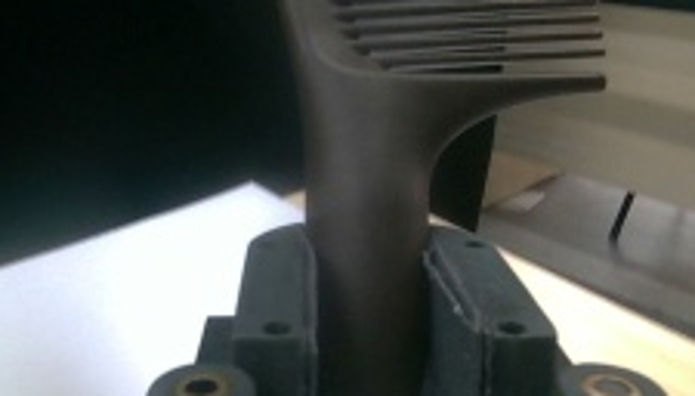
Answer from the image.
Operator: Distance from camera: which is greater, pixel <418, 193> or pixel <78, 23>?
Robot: pixel <78, 23>
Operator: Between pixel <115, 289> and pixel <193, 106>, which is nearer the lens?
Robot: pixel <115, 289>
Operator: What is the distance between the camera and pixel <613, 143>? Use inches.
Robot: 61.1 inches
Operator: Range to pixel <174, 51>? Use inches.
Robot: 21.5 inches
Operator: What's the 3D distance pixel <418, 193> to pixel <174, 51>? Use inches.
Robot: 19.5 inches
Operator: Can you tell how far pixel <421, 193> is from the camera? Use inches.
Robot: 3.5 inches
